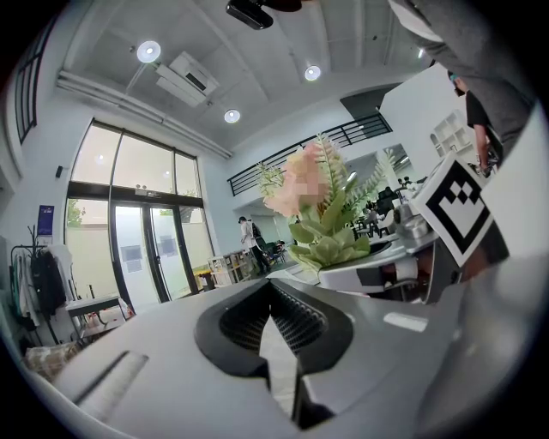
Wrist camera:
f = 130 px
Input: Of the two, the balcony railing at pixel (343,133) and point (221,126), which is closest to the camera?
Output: the balcony railing at pixel (343,133)
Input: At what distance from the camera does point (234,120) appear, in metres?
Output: 3.510m
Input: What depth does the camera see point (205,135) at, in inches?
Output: 154.5in
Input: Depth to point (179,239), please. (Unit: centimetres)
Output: 275.1cm
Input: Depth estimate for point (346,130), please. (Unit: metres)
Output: 3.293m
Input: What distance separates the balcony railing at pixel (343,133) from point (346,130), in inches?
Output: 5.8in
